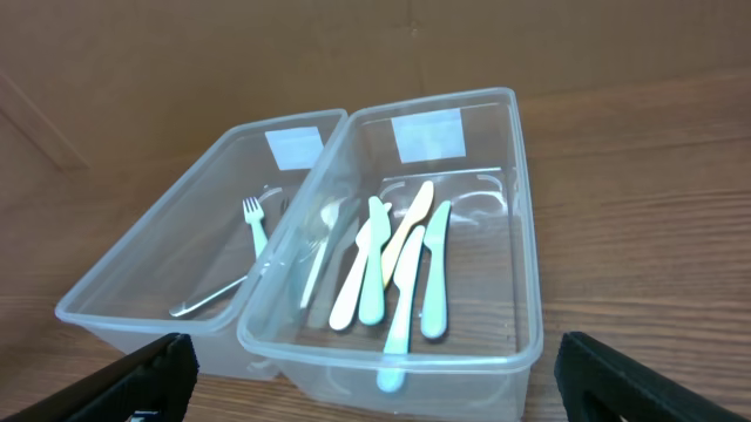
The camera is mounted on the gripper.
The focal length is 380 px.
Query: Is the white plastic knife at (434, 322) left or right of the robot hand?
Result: right
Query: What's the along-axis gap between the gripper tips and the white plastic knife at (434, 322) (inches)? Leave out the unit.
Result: 6.8
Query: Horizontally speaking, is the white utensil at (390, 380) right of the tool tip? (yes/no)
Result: Yes.
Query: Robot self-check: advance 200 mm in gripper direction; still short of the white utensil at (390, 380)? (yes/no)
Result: No.
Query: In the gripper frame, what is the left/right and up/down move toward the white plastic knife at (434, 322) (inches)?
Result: 2.0 right, then 5.6 down
